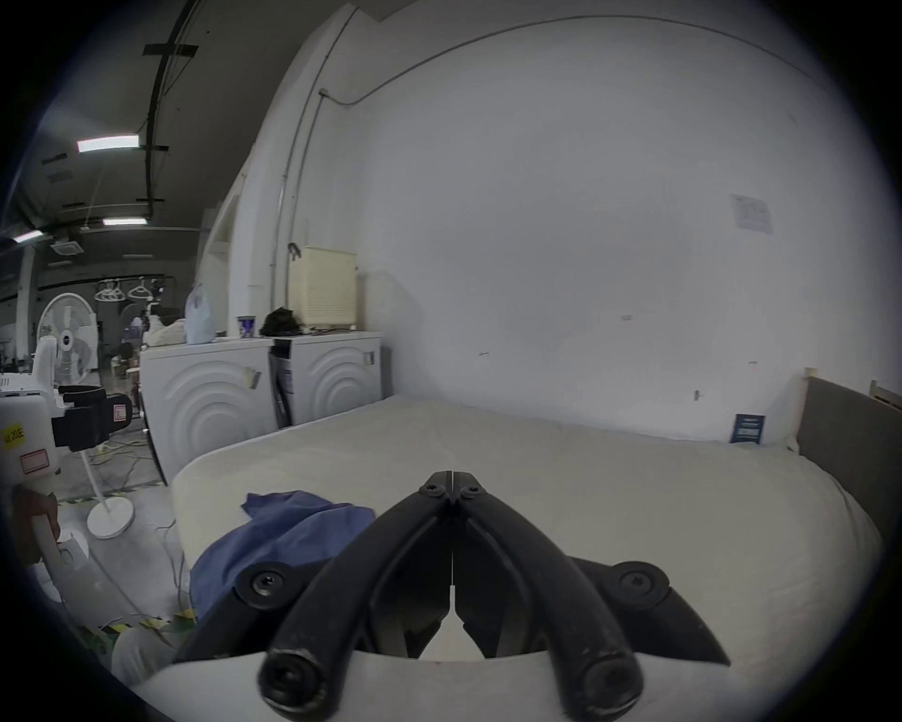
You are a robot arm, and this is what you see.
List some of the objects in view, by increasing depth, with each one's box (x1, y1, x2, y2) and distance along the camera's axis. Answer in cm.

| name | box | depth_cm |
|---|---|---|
| blue cloth | [190, 491, 375, 617] | 37.2 |
| blue cup | [237, 316, 256, 338] | 99.4 |
| white washing machine | [272, 332, 381, 425] | 116.2 |
| black bag | [260, 307, 301, 337] | 124.2 |

